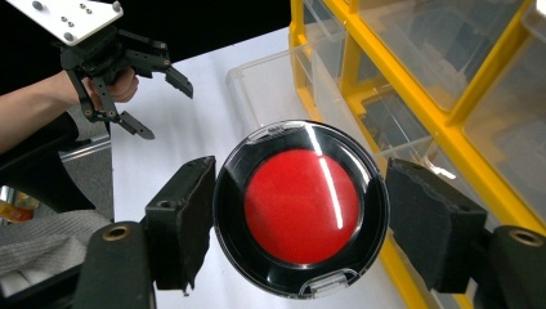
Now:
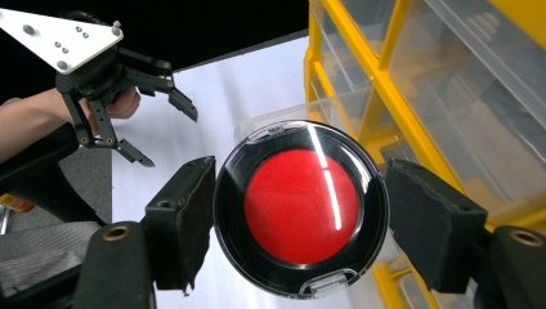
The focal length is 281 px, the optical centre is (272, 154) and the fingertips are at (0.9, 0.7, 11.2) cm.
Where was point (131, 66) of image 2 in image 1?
[130, 47]
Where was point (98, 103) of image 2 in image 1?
[100, 79]
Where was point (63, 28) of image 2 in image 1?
[69, 5]
